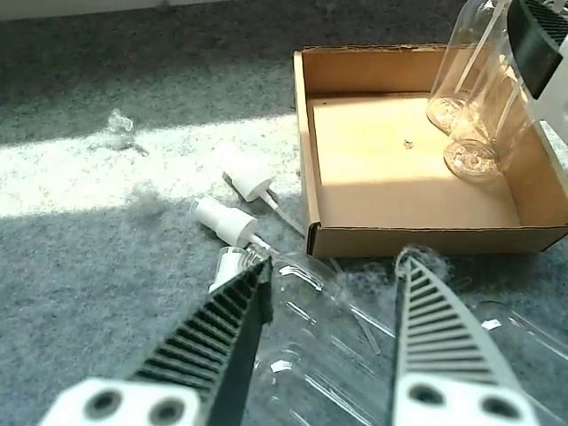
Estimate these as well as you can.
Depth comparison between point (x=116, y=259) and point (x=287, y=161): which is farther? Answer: Point (x=287, y=161).
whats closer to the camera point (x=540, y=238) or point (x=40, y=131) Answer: Point (x=540, y=238).
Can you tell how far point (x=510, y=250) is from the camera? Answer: 24.8 cm.
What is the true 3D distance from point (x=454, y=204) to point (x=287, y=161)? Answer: 12.0 cm.
